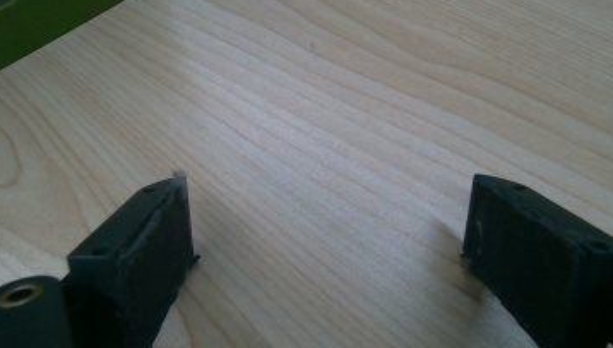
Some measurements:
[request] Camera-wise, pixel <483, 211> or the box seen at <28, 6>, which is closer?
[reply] Pixel <483, 211>.
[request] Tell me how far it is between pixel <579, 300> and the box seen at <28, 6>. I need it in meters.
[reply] 0.240 meters.
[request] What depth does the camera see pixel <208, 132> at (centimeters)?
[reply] 16.8 centimeters.
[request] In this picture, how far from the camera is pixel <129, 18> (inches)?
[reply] 8.0 inches.
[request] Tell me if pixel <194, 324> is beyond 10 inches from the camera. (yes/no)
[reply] No.
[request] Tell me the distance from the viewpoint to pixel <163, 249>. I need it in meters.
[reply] 0.084 meters.
